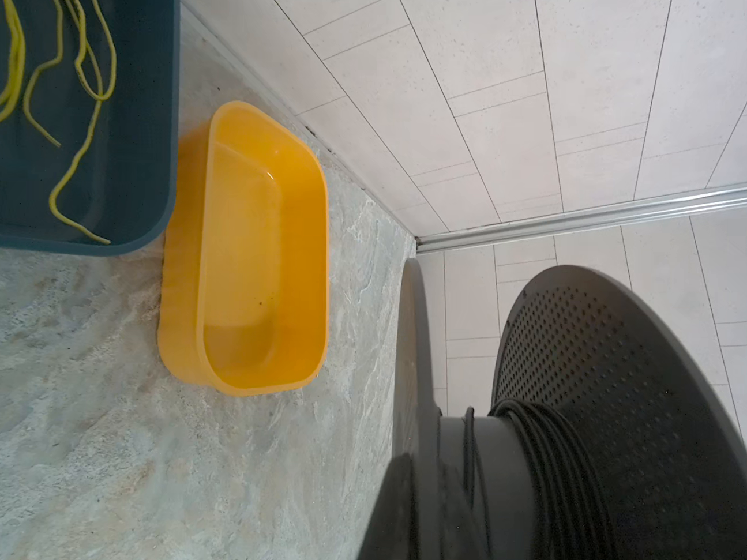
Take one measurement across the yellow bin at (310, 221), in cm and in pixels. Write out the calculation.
Real size ≈ 16.5 cm
Edge pixels: (165, 243), (328, 255)
Size in the image = √((328 - 165)² + (255 - 243)²) = 163 px
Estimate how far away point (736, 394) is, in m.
0.656
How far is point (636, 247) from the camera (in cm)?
78.0
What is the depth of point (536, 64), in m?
0.487
